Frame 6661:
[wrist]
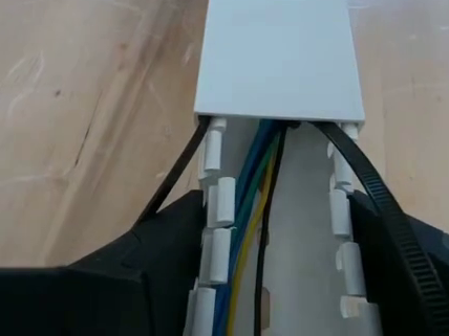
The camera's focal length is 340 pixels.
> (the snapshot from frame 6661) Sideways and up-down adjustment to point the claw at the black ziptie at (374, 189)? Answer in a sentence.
To face the black ziptie at (374, 189) head-on, the hand should translate 2.3 centimeters to the right and 1.9 centimeters up.
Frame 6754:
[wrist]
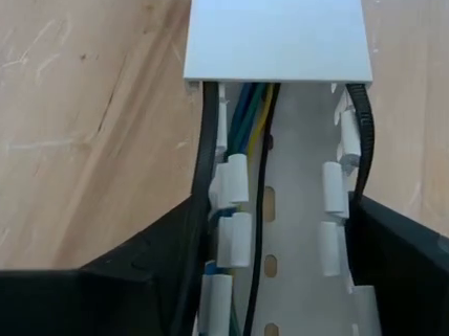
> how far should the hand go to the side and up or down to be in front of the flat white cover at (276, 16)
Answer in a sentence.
For a straight-on approach to the flat white cover at (276, 16), shift the end effector 0.3 centimeters to the right and 5.9 centimeters up.
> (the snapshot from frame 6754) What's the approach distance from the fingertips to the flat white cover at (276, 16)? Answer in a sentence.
The approach depth from the fingertips to the flat white cover at (276, 16) is about 1.7 centimeters.
